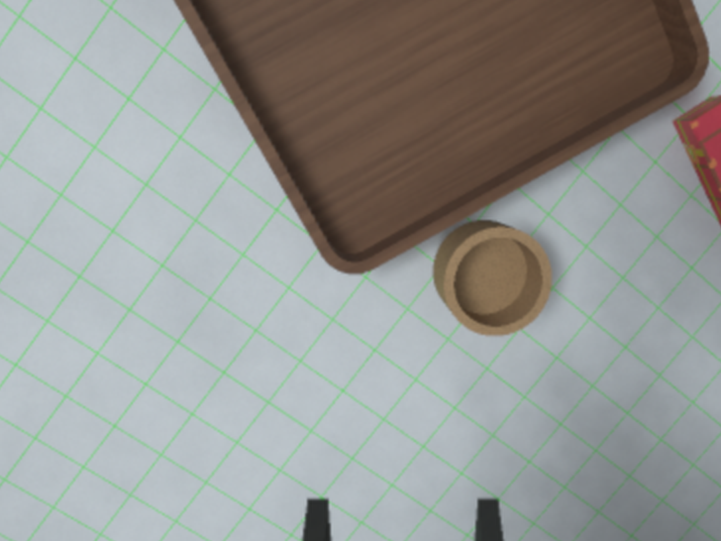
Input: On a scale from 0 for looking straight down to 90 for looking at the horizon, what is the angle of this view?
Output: 12 degrees.
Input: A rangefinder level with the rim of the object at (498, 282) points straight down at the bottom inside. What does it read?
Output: 2 centimeters.
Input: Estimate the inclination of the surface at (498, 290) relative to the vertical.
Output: 90 degrees.
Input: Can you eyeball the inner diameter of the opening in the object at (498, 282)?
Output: 3 centimeters.
